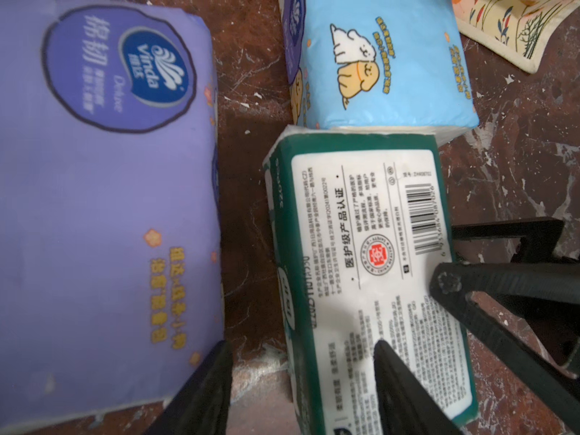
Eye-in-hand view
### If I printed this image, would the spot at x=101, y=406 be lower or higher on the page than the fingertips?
lower

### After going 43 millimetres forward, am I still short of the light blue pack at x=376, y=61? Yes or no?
yes

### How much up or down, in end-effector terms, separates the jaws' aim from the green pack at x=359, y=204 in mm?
up 43 millimetres

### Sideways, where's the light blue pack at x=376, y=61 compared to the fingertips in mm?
right 35 millimetres

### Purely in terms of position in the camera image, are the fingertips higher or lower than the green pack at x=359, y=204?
lower

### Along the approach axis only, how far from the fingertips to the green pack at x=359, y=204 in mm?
37 millimetres

